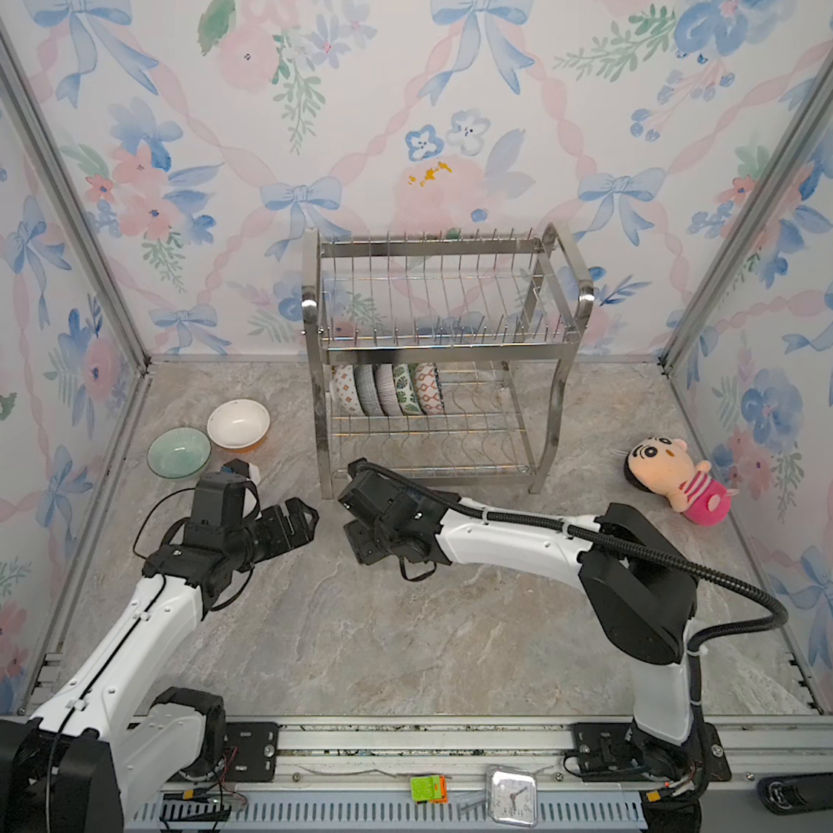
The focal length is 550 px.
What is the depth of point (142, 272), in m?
1.10
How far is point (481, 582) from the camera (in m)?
0.91
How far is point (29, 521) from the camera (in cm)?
89.8
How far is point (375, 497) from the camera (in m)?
0.70
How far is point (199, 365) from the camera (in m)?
1.22
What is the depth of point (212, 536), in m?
0.65
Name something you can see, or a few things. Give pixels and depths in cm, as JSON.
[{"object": "green leaf pattern bowl", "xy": [405, 392], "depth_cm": 102.0}, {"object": "pale green bowl", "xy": [176, 453], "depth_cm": 104.0}, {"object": "green white patterned bowl", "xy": [344, 379], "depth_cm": 102.2}]
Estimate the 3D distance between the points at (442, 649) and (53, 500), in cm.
68.8
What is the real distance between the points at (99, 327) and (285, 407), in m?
0.40
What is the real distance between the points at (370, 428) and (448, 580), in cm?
32.2
